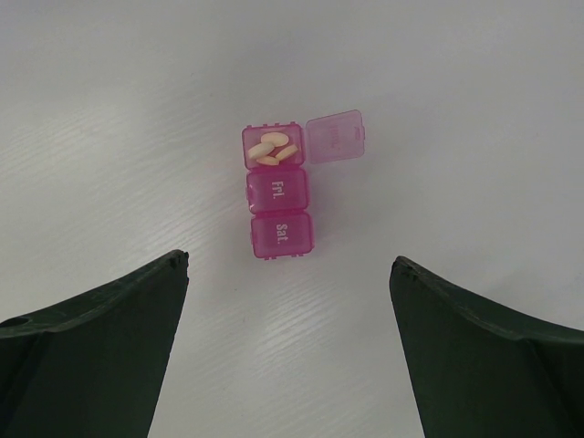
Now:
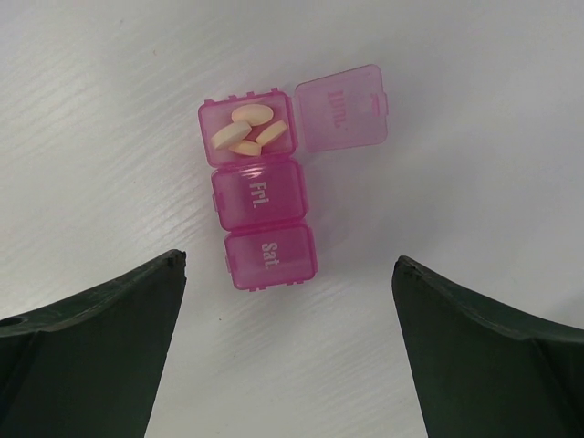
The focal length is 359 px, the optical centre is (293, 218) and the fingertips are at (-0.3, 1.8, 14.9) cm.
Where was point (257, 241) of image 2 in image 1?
[273, 222]
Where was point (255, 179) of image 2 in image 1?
[275, 179]
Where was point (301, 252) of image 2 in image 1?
[303, 232]
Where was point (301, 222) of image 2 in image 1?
[305, 211]
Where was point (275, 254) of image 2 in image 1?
[285, 232]
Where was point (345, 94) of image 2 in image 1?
[338, 127]
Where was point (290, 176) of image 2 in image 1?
[299, 179]
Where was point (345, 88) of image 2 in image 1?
[339, 124]
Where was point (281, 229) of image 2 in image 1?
[291, 215]
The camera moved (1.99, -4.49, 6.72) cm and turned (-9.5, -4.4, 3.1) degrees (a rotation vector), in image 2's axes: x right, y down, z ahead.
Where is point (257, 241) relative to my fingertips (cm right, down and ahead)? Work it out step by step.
Match in image 1: (273, 222)
Lens distortion: small
Without the rotation = (273, 222) rotated by (9.5, 4.4, -3.1) degrees = (299, 162)
Parallax in y = 162 - 241 = -79 px
Pixels from centre = 162 - 218 = -56 px
Depth = (focal length * move down - pixels from centre * move ahead) / parallax = (359 * (-4.49) - (-56) * 6.72) / (-79) = (-1611.91 - (-376.32)) / (-79) = -1235.59 / (-79) = 15.6 cm
Right of the camera = (x - centre x) * depth / focal length = (257 - 293) * 15.6 / 359 = -1.6 cm
Down from the camera = (y - centre y) * depth / focal length = (241 - 218) * 15.6 / 359 = 1.0 cm
From the fingertips = (right, down, depth) - fingertips = (-1.6, 1.0, 15.6) - (-0.3, 1.8, 14.9) = (-1.3, -0.8, 0.7) cm
Is that point where the fingertips would close? maybe
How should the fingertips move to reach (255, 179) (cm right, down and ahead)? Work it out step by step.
Match in image 1: (275, 179)
Lens distortion: small
Without the rotation = (275, 179) rotated by (9.5, 4.4, -3.1) degrees = (299, 117)
Parallax in y = 117 - 179 = -62 px
Pixels from centre = 117 - 218 = -101 px
Depth = (focal length * move down - pixels from centre * move ahead) / parallax = (359 * (-4.49) - (-101) * 6.72) / (-62) = (-1611.91 - (-678.72)) / (-62) = -933.19 / (-62) = 15.1 cm
Right of the camera = (x - centre x) * depth / focal length = (255 - 293) * 15.1 / 359 = -1.6 cm
Down from the camera = (y - centre y) * depth / focal length = (179 - 218) * 15.1 / 359 = -1.6 cm
From the fingertips = (right, down, depth) - fingertips = (-1.6, -1.6, 15.1) - (-0.3, 1.8, 14.9) = (-1.3, -3.4, 0.2) cm
Is that point where the fingertips would close? no
